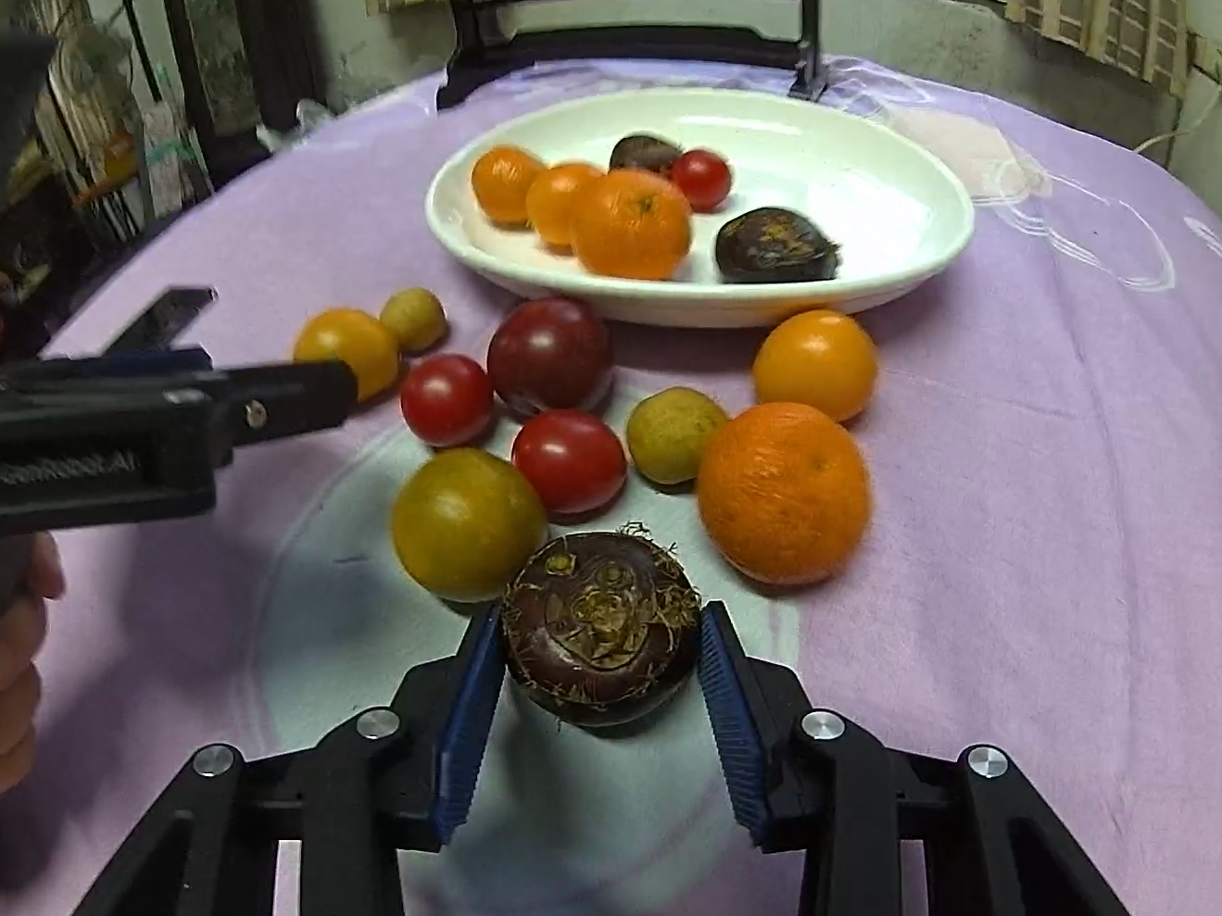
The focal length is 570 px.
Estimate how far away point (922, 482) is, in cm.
15.3
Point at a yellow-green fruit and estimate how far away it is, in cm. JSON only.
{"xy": [468, 523], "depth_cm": 12.3}
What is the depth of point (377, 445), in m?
0.19
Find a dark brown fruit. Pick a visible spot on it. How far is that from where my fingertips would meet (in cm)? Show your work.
Where the fingertips would meet: at (607, 629), depth ≈ 12.9 cm
Dark brown fruit: at (602, 627), depth ≈ 10.5 cm
Ahead = object depth - fingertip depth = 10.5 - 12.9 = -2.4 cm
Right of the fingertips ≈ -0.1 cm
Down from the fingertips ≈ -0.7 cm
Total distance = √(ahead² + right² + down²) = √((-2.4)² + (-0.1)² + (-0.7)²) = 2.5 cm
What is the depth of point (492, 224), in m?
0.25
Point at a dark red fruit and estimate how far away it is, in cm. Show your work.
Pixel: (549, 354)
Opposite edges: (486, 356), (611, 350)
Apparent span = √((611 - 486)² + (356 - 350)²) = 125 px
Real span ≈ 3.8 cm
Distance = focal length × real span / apparent span = 570 × 3.8 / 125 = 17.3 cm
